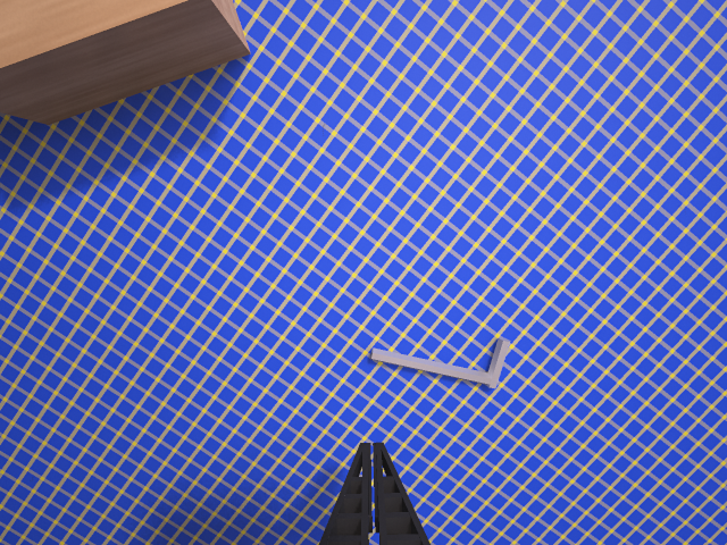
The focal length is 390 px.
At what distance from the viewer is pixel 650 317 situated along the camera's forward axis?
6.98 inches

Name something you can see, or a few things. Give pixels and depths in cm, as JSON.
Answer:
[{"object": "hex key", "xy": [449, 369], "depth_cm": 17.6}]

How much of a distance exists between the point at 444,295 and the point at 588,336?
0.07 m

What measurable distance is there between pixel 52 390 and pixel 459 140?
0.22 meters

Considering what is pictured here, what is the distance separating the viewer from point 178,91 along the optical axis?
6.34 inches

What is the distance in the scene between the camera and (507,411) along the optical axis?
0.18 metres

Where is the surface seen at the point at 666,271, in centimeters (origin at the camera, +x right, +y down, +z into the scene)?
(13.5, 0.0, 17.4)

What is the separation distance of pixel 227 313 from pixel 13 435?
12.2cm

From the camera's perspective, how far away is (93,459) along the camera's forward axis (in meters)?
0.19

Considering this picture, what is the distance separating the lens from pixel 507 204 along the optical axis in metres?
0.17

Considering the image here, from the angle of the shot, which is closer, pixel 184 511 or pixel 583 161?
pixel 583 161

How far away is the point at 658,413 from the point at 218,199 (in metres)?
0.23

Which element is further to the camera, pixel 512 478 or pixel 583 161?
pixel 512 478

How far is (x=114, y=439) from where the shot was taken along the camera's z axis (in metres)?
0.19

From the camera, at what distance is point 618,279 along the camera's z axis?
0.17m

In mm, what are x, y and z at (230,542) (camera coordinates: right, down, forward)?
(-67, 136, 197)

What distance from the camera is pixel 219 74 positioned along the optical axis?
0.16m
